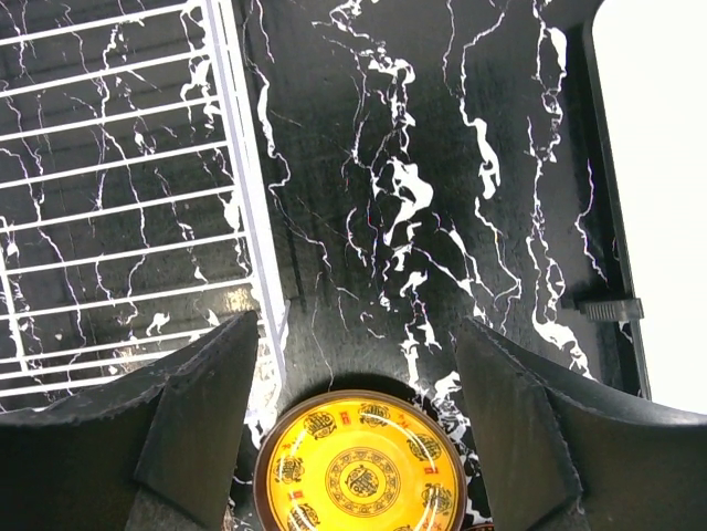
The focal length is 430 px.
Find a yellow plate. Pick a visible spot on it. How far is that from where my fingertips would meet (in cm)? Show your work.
Where the fingertips would meet: at (352, 326), depth ≈ 14.9 cm
Yellow plate: at (355, 459), depth ≈ 31.5 cm
Forward = object depth − fingertip depth = 31.5 − 14.9 = 16.6 cm
Right of the fingertips ≈ 0.0 cm
Down from the fingertips ≈ 11.9 cm
Total distance = √(forward² + right² + down²) = √(16.6² + 0.0² + 11.9²) = 20.4 cm
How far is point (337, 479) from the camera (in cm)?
31.8
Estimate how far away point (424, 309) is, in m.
0.303
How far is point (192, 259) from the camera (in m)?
0.312
